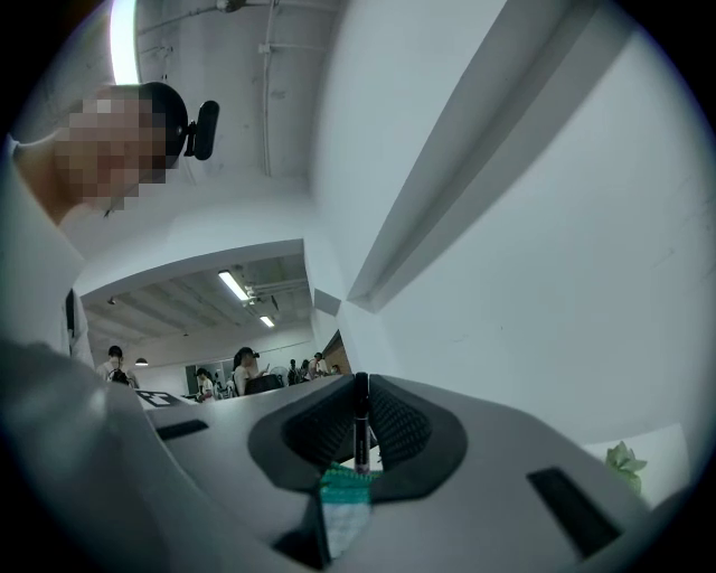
Input: I need the actual distance from point (503, 350) to point (213, 273), not the on-screen one. Use feet. Roughly is fine.
Output: Approx. 16 ft.
Input: What depth would a depth sensor at the camera report for point (283, 337) in feet? Roughly is fine.
Output: Approx. 20 ft.
Input: Which sits in front relative to the camera, point (213, 273) or point (265, 382)?
Output: Point (265, 382).
Input: Is it the case that point (440, 157) lies farther from the camera than point (234, 181)? (Y/N)
Output: N.
Input: Let me know the depth of point (433, 313). Use feet. Roughly is fine.
Output: Approx. 2 ft.
Input: How far off is point (283, 337) from point (433, 313) in feet? Roughly is fine.
Output: Approx. 22 ft.
Input: Distance from point (234, 181) to point (440, 157) in feet? Roughly is fine.
Output: Approx. 7 ft.
